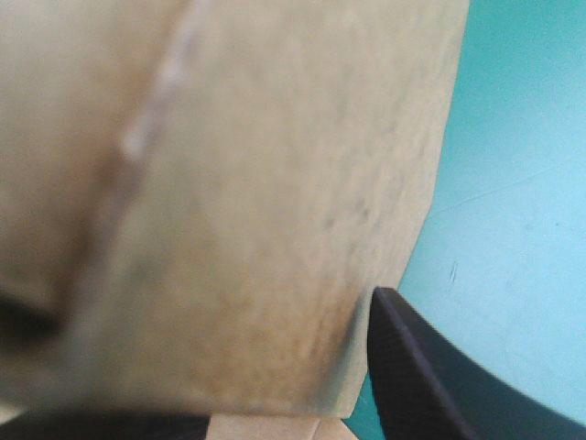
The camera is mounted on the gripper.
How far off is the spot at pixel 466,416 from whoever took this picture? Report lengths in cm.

6.6 centimetres

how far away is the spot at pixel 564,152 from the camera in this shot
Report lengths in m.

0.205 metres

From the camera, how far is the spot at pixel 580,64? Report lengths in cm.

21.7 centimetres

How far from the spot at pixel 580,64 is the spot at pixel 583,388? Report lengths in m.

0.145 metres

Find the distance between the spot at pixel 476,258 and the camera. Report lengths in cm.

19.9 centimetres

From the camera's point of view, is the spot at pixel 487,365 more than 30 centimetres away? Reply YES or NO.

NO

